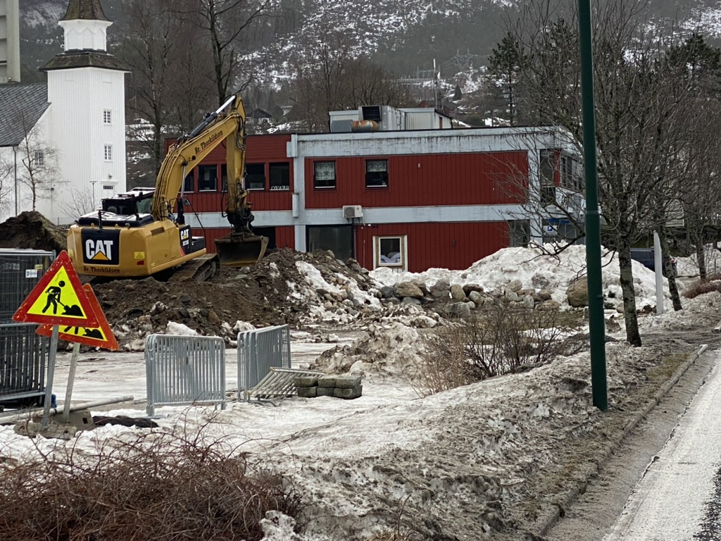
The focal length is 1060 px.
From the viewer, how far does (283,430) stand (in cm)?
1265

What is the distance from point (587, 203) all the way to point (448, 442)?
4.15m

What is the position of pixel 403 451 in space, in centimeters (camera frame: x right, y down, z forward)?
(37, 156, 911)

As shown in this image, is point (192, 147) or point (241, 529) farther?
point (192, 147)

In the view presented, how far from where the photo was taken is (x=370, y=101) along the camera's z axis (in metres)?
78.4

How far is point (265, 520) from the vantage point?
268 inches

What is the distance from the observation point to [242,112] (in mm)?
33625

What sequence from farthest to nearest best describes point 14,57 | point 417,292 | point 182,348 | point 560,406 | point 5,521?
point 14,57 → point 417,292 → point 182,348 → point 560,406 → point 5,521

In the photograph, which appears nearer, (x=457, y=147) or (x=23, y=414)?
(x=23, y=414)

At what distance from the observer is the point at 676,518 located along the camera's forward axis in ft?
27.2

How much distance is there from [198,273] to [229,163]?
3769mm

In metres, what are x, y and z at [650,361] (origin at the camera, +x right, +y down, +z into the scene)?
(4.80, 1.51, 17.53)

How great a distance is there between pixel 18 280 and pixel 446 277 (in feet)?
92.0

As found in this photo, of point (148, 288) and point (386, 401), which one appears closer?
point (386, 401)

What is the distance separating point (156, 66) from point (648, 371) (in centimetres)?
5695

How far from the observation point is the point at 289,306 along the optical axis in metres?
33.1

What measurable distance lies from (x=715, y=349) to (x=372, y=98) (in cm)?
6045

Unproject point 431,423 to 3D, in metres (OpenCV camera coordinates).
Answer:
(0.72, 1.55, 10.74)

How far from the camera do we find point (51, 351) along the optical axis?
12.1 metres

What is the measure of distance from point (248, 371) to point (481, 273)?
26214 mm

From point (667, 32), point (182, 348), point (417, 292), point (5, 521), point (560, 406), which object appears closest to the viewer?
point (5, 521)

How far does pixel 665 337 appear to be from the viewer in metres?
22.5

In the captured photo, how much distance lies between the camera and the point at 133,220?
2767 cm
